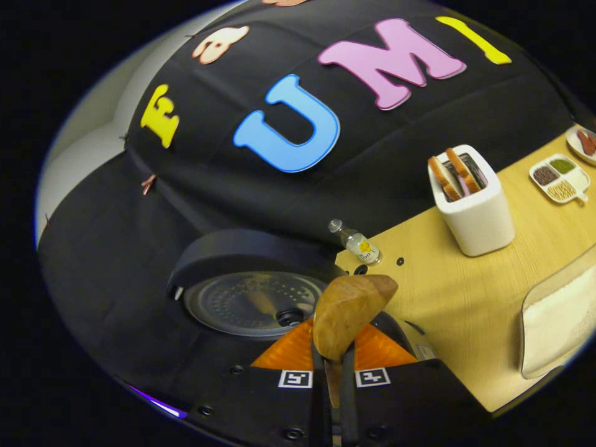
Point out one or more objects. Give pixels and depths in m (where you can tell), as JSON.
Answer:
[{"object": "divided dish", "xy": [560, 177]}, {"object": "small bottle", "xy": [357, 243], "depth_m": 0.528}, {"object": "cooker lid", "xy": [254, 304], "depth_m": 0.258}, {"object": "plate", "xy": [590, 146]}, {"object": "spoon", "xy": [347, 313], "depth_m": 0.075}]

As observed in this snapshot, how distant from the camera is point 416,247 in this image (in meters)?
0.462

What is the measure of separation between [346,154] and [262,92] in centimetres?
35.2

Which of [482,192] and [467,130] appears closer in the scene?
[482,192]

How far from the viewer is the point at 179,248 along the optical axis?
0.933 metres

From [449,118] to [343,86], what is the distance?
1.048 ft

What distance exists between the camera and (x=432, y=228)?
455mm

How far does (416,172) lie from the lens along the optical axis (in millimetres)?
510

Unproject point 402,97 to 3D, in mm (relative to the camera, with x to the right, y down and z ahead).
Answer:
(262, -398, 379)

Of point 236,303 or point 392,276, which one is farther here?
point 392,276

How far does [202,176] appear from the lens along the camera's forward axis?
2.520 ft

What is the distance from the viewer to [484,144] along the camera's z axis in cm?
35.4

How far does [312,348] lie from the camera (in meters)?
0.082

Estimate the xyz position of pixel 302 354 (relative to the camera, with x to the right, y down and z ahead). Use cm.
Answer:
(-0.1, 7.2, 7.7)

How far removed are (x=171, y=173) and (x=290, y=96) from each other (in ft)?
2.284

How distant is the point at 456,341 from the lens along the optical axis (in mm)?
208

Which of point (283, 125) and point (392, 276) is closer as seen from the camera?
point (392, 276)

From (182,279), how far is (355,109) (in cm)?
57.1
